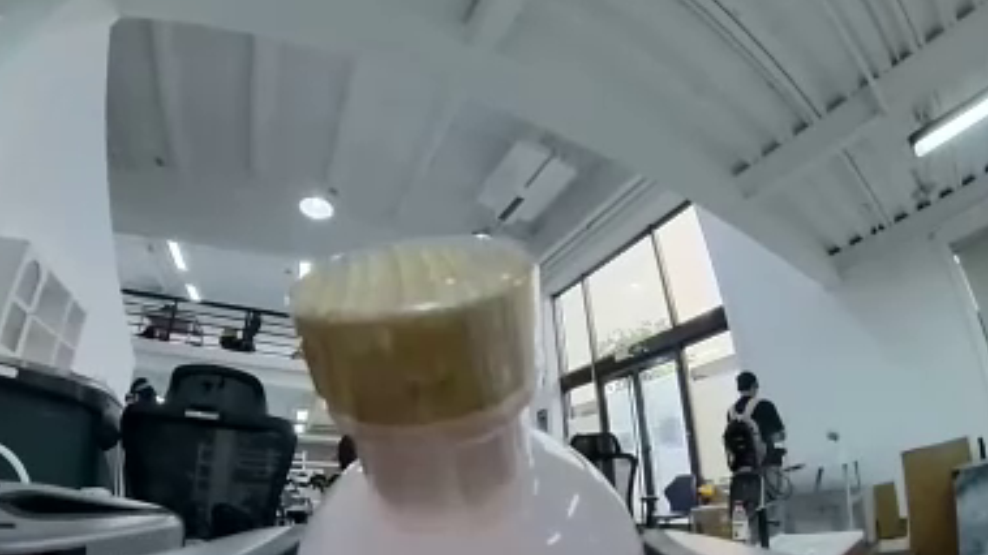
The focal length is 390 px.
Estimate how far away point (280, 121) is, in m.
4.63
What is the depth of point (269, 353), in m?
5.85
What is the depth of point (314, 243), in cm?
612.6
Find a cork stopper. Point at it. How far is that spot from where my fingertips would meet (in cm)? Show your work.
Where the fingertips would meet: at (443, 524), depth ≈ 10.7 cm
Cork stopper: at (423, 329), depth ≈ 4.9 cm
Forward = object depth - fingertip depth = 4.9 - 10.7 = -5.8 cm
Right of the fingertips ≈ 0.1 cm
Down from the fingertips ≈ -5.4 cm
Straight-line distance = √(forward² + right² + down²) = √((-5.8)² + 0.1² + (-5.4)²) = 7.9 cm
